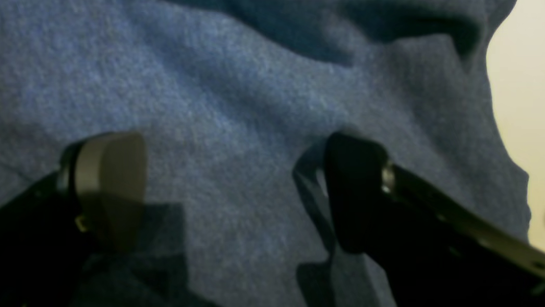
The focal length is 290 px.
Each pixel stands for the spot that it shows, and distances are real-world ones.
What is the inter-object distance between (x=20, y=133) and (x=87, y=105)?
21mm

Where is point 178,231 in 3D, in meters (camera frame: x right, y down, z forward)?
(-0.030, 0.025, 0.089)

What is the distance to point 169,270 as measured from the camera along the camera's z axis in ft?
0.284

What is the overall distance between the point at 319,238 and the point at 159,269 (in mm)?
54

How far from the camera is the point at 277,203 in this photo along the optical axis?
97mm

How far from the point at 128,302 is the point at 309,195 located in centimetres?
6.8

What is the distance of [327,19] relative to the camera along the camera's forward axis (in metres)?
0.119

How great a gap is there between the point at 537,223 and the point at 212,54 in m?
0.245

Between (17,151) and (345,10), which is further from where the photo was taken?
(345,10)

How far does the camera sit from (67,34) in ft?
0.279

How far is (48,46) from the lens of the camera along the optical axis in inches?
3.31

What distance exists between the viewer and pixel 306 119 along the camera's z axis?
0.096 metres

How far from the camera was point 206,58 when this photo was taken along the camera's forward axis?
99 mm

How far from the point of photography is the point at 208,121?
93mm

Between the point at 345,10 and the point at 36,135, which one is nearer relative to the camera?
the point at 36,135

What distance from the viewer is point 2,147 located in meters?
0.080

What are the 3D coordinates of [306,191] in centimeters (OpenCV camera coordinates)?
(1.1, 1.3, 10.0)

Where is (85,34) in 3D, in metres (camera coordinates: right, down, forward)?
(-0.059, -0.037, 0.087)

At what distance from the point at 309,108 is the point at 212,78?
3.4 centimetres

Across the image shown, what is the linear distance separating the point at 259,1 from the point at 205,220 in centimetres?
8.5
